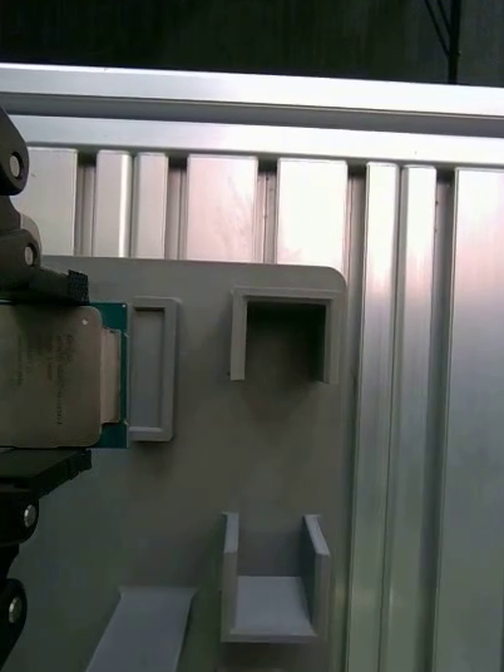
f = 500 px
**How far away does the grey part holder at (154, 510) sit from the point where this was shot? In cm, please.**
21.3 cm

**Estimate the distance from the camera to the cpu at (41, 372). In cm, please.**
14.9 cm

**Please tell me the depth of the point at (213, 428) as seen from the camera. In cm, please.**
21.4 cm

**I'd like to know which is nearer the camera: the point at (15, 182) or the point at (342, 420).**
the point at (15, 182)

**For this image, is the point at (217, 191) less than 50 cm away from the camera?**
yes

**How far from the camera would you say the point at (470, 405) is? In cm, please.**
22.0 cm

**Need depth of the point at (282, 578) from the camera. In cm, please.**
21.2 cm

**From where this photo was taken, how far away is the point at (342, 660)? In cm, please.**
22.0 cm

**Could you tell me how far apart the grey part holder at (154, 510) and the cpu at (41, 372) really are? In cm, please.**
9.3 cm

